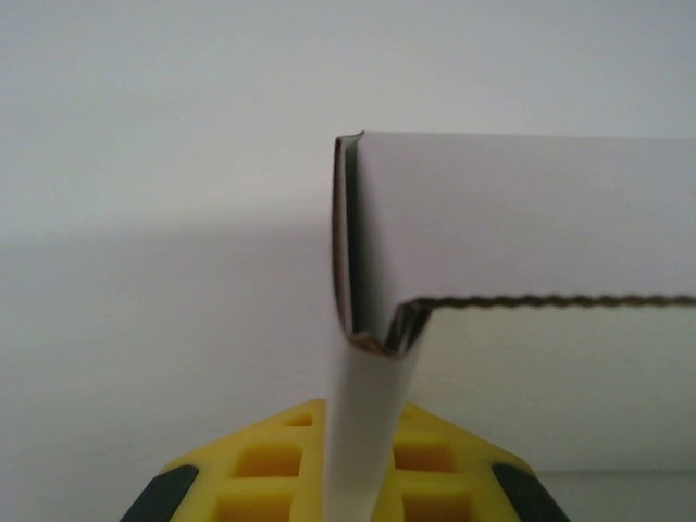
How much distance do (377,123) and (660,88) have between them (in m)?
0.20

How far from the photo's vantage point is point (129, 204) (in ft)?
0.57

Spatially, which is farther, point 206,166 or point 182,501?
point 206,166

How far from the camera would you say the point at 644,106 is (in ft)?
0.85

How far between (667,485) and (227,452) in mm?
137

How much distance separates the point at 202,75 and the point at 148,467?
19.8cm

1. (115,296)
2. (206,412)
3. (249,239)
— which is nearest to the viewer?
(206,412)

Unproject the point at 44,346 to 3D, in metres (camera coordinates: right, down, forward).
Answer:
(-0.096, 0.027, 0.134)

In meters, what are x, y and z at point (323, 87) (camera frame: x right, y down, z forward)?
(-0.011, -0.097, 0.237)

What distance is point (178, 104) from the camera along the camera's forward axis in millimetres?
215

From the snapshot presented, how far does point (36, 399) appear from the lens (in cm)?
12.5

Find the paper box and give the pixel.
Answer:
[522, 212]

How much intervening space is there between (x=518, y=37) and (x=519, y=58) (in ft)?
0.10

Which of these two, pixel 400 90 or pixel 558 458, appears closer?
pixel 558 458

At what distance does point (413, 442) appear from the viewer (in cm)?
7.2

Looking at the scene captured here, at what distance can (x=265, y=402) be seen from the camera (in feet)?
0.43

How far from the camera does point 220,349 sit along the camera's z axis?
140mm

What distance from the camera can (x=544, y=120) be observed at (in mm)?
239
